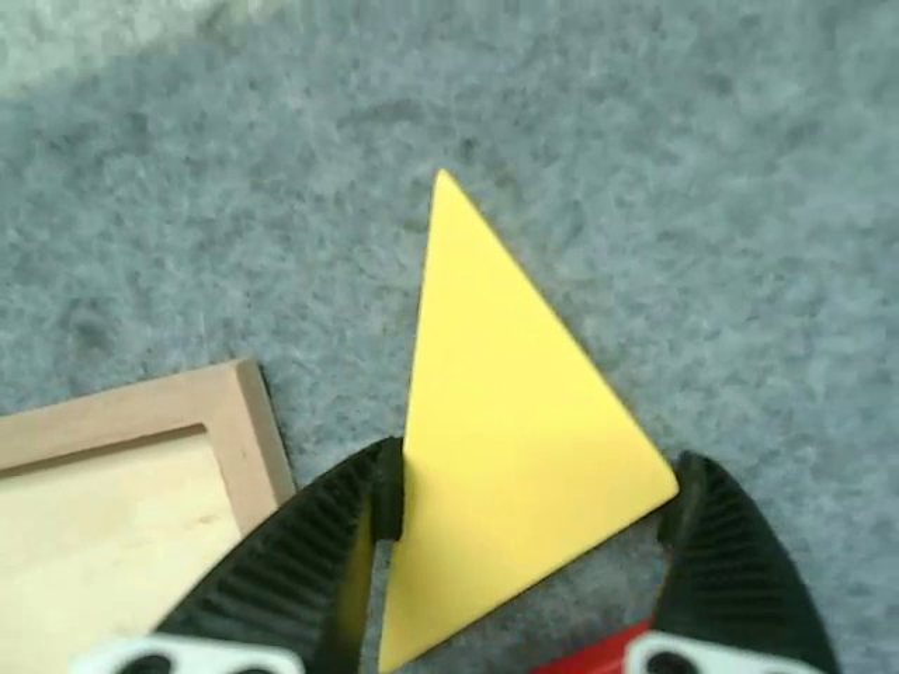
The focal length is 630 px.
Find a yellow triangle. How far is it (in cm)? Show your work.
Location: (528, 462)
Opposite edges: (408, 421), (655, 449)
Size in pixels = √((655 − 408)² + (449 − 421)²) = 249 px
True size ≈ 4.3 cm
Depth = focal length × true size ÷ size in pixels = 630 × 4.3 ÷ 249 = 10.9 cm
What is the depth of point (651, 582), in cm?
12.1
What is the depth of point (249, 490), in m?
0.122
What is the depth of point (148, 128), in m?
0.122
